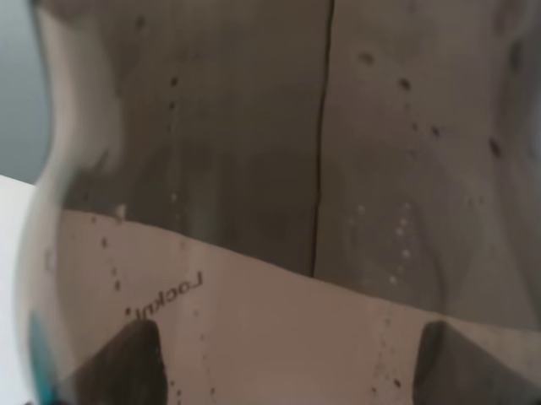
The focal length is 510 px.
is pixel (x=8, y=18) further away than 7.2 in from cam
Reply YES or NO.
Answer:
YES
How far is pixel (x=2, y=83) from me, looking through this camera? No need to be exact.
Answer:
approx. 16 in
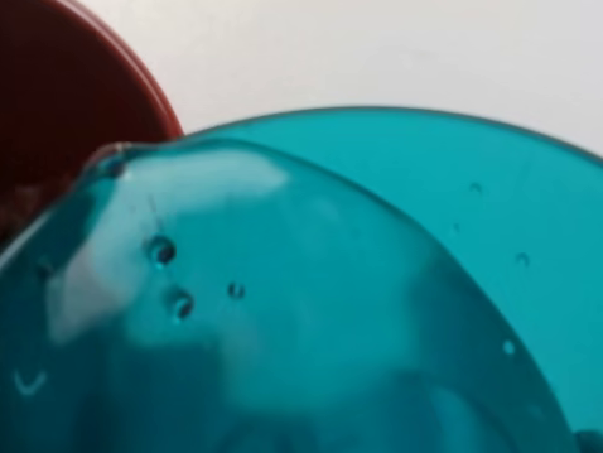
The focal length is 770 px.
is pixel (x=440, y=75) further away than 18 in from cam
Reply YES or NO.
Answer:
NO
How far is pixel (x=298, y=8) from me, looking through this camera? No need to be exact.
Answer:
approx. 11 in
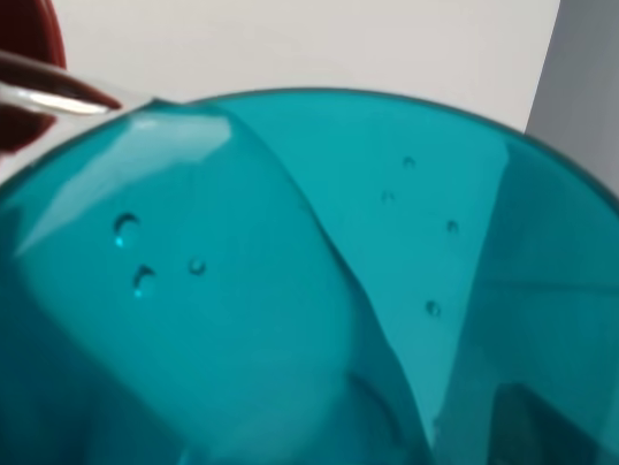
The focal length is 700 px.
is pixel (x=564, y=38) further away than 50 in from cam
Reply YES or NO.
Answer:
NO
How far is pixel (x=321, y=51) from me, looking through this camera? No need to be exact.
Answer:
approx. 13 in
